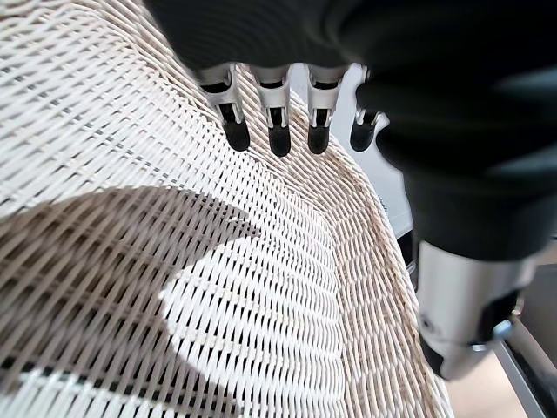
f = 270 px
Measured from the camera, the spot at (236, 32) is 0.07 meters away.
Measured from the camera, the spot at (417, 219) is 0.06 meters away.
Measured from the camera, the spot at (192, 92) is 0.22 meters away.
